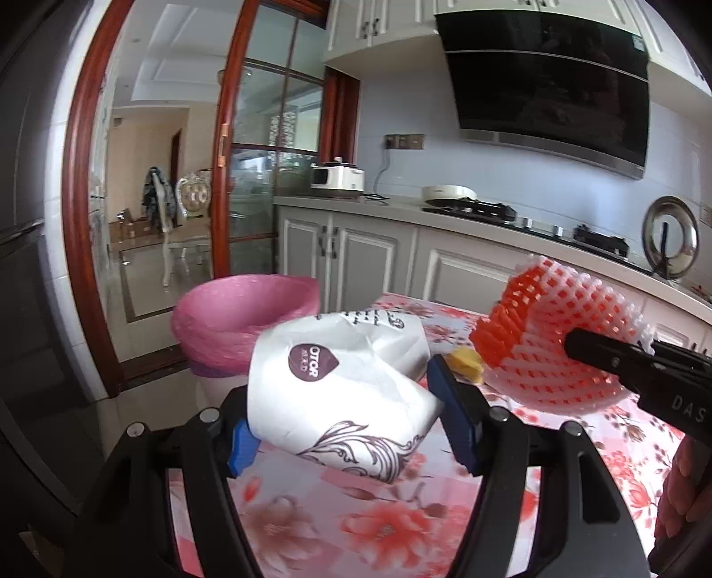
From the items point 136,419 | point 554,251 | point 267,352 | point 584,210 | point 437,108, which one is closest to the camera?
point 267,352

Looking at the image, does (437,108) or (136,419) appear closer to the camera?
(136,419)

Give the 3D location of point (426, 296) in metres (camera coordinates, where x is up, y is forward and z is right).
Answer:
(-0.012, 0.876, 0.232)

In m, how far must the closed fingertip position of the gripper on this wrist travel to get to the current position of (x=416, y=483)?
0.184

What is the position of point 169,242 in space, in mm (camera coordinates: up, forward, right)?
(451, 2028, -1675)

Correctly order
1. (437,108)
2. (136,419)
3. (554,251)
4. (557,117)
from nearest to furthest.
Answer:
(554,251)
(557,117)
(136,419)
(437,108)

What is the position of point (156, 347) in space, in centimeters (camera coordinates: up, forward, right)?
(-32.3, 128.4, -117.4)

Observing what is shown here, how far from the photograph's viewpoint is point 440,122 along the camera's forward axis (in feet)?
3.910

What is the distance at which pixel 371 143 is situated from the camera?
4.917 ft

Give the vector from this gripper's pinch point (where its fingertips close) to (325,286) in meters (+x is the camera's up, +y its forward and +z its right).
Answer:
(0.062, 1.066, -0.134)

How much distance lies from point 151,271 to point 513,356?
333.7 cm

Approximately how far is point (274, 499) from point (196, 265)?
312.7 centimetres

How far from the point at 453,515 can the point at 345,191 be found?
136.5 centimetres

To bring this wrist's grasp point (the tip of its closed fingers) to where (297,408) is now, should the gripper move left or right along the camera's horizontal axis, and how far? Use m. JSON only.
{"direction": "left", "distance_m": 0.019}

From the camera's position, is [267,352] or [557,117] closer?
[267,352]

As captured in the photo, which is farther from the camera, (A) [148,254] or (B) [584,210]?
(A) [148,254]

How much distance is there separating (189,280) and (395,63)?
8.075ft

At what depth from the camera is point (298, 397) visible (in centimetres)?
8.5

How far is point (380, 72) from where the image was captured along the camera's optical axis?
4.060ft

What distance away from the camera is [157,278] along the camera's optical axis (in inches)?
89.85

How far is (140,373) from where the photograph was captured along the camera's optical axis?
1050 mm

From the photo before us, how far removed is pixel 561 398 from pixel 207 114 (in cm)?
536.9

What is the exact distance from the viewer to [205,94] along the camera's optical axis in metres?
3.222

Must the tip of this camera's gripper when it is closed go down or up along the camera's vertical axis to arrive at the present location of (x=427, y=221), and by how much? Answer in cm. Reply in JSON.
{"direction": "up", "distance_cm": 24.9}

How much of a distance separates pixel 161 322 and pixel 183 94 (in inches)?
157.56

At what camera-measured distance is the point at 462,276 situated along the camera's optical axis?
0.780 meters

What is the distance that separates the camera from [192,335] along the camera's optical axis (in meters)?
0.311
